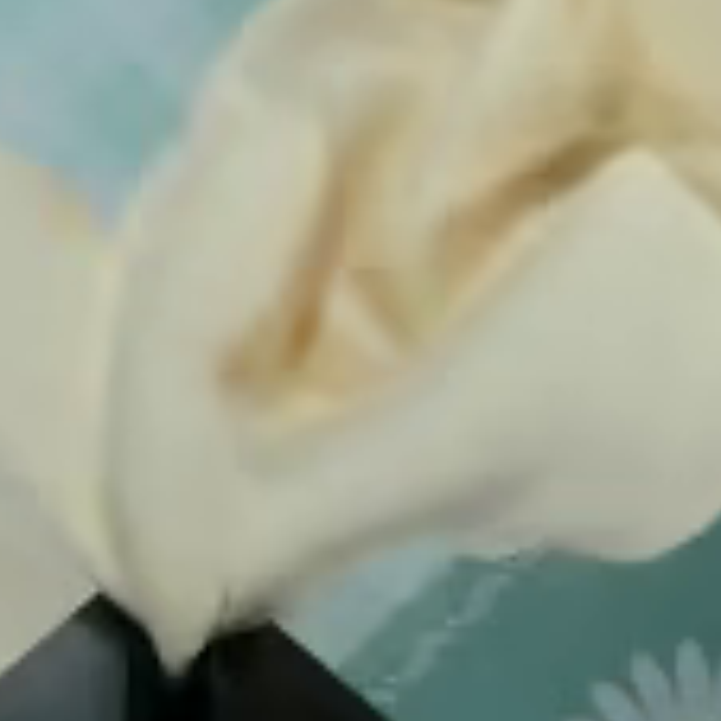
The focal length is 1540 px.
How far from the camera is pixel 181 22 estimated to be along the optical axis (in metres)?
0.646

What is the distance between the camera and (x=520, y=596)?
2.015 ft

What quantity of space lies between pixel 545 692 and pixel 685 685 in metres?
0.059

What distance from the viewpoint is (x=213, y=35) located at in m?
0.648

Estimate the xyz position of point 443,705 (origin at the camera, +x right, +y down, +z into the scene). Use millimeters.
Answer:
(32, 132, 590)

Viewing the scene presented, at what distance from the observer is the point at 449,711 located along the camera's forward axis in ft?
1.938

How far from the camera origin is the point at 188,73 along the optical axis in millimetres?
640

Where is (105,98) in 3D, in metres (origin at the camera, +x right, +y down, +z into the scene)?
(-0.104, -0.108, 0.625)

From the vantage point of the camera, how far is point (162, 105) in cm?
63.2

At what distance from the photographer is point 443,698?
0.591 meters

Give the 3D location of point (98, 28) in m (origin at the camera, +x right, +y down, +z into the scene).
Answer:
(-0.108, -0.138, 0.633)

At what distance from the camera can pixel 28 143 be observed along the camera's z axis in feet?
2.001

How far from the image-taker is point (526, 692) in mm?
602
